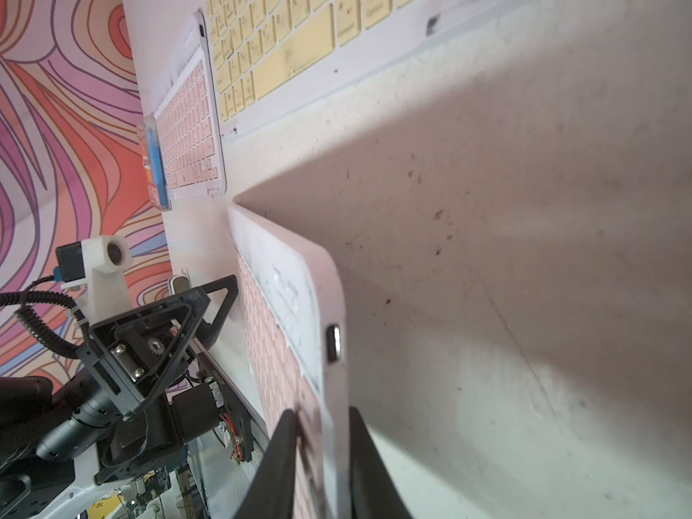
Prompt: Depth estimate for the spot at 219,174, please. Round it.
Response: Roughly 28 centimetres from the viewpoint.

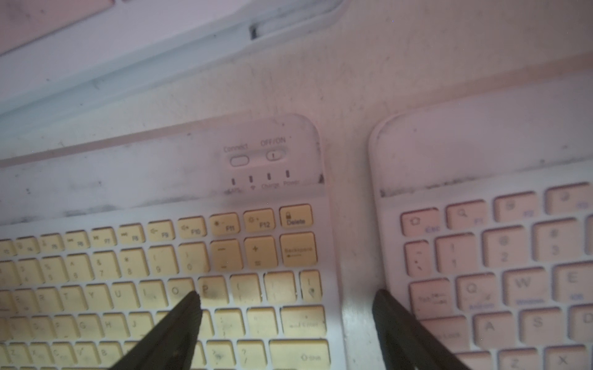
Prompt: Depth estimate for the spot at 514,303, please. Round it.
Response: Roughly 9 centimetres from the viewpoint.

